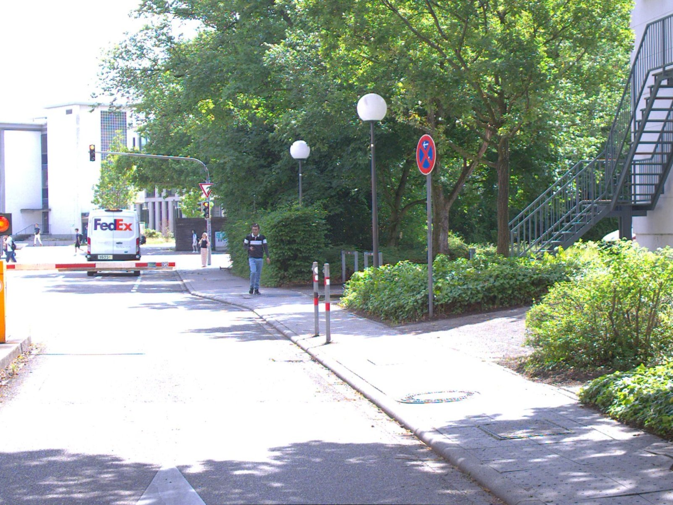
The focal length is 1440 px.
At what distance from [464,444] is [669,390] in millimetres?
1899

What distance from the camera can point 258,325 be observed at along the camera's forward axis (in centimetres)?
2392

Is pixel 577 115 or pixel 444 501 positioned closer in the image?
pixel 444 501

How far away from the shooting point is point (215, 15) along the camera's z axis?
54.4m

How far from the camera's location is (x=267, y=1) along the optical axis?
4423cm

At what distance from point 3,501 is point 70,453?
164cm

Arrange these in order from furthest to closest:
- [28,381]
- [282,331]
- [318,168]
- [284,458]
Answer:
[318,168]
[282,331]
[28,381]
[284,458]

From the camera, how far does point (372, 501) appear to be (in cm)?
803

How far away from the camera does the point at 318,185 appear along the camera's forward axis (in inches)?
1732

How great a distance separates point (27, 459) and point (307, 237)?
28966mm

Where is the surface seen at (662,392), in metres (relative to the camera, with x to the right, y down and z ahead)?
(2.41, 1.03, 10.70)

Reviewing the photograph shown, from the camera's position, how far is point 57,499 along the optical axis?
26.3 feet

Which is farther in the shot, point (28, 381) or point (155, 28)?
point (155, 28)

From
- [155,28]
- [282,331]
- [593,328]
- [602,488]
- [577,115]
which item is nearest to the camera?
[602,488]

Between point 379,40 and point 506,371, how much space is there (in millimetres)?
12306

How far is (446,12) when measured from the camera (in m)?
25.0

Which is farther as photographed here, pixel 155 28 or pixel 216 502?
pixel 155 28

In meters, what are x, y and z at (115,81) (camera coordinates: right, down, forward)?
(-9.28, -7.12, 60.28)

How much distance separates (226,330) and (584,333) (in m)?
10.2

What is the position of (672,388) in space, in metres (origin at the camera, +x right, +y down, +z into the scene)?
(2.53, 1.02, 10.86)

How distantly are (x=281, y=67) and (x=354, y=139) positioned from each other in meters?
4.67

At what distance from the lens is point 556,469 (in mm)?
8811

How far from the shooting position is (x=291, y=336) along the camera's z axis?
70.4ft
